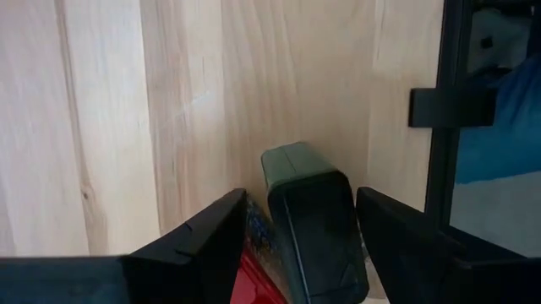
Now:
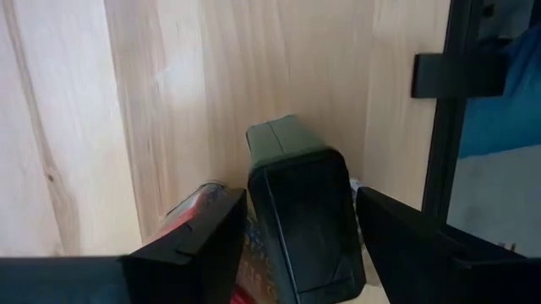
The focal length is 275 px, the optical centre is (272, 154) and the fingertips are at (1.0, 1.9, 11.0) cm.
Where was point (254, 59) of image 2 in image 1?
[268, 94]
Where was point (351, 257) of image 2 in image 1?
[356, 265]
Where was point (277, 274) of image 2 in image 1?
[292, 279]
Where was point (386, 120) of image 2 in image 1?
[387, 146]
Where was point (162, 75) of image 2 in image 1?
[189, 107]
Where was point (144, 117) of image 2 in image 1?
[170, 142]
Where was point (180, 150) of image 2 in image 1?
[201, 171]
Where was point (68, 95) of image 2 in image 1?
[107, 124]
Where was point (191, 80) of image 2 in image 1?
[213, 111]
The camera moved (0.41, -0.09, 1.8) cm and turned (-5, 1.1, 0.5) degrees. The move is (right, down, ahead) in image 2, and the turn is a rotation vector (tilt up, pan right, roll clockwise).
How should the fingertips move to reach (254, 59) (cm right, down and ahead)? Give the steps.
Same point in image 1: (268, 94)
Lens distortion: small
With the camera's turn undone = (268, 94) rotated by (5, -1.1, -0.5) degrees = (262, 68)
Parallax in y = 68 - 59 = 9 px, too small to triangulate
Estimated depth: about 14.8 cm
Right of the camera = (x - centre x) * depth / focal length = (254 - 272) * 14.8 / 275 = -1.0 cm
Down from the camera = (y - centre y) * depth / focal length = (59 - 154) * 14.8 / 275 = -5.1 cm
From the fingertips = (right, down, depth) - fingertips = (-1.0, -5.1, 14.8) - (1.0, 1.9, 11.0) = (-2.0, -7.0, 3.8) cm
Between the fingers? no
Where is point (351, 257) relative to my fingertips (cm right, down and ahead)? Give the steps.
Same point in image 1: (356, 265)
Lens distortion: small
With the camera's turn undone = (356, 265) rotated by (5, -1.1, -0.5) degrees = (349, 237)
Parallax in y = 237 - 257 = -20 px
Pixels from centre = 237 - 154 = 83 px
Depth = (focal length * move down - pixels from centre * move ahead) / parallax = (275 * (-0.09) - 83 * 1.8) / (-20) = (-24.75 - 149.4) / (-20) = -174.15 / (-20) = 8.7 cm
Right of the camera = (x - centre x) * depth / focal length = (351 - 272) * 8.7 / 275 = 2.5 cm
Down from the camera = (y - centre y) * depth / focal length = (257 - 154) * 8.7 / 275 = 3.3 cm
From the fingertips = (right, down, depth) - fingertips = (2.5, 3.3, 8.7) - (1.0, 1.9, 11.0) = (1.5, 1.4, -2.3) cm
Between the fingers? maybe
